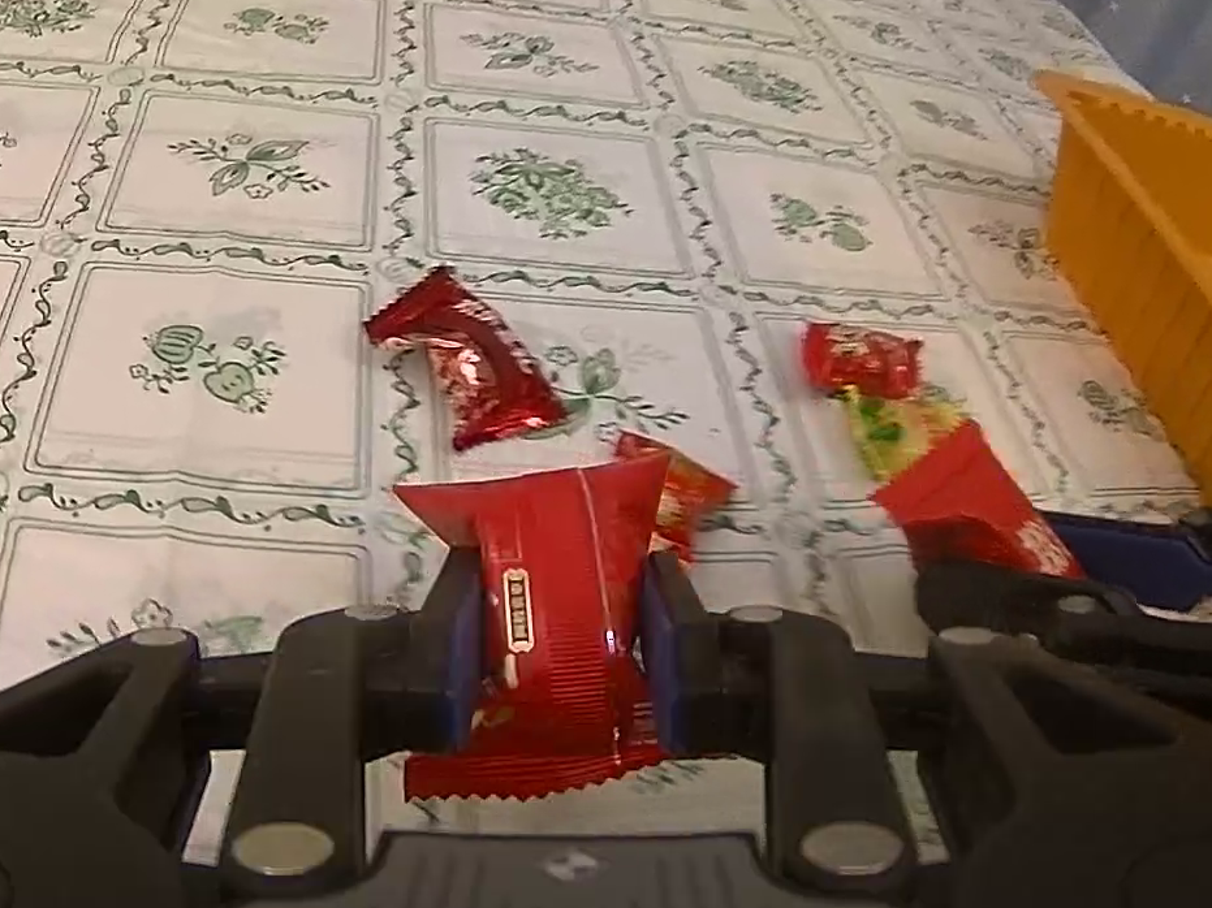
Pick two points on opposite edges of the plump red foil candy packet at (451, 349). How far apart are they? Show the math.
Real size ≈ 4.8 cm
Edge pixels: (406, 290), (517, 434)
Size in pixels = √((517 - 406)² + (434 - 290)²) = 182 px
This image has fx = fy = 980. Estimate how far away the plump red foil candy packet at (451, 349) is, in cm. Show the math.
Depth = focal length · real size / size in pixels = 980 · 4.8 / 182 = 25.8 cm
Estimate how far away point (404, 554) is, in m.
0.21
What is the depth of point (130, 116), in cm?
30.2
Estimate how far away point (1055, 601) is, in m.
0.16
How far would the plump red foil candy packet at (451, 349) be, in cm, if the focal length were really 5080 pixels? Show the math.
Depth = focal length · real size / size in pixels = 5080 · 4.8 / 182 = 134.0 cm
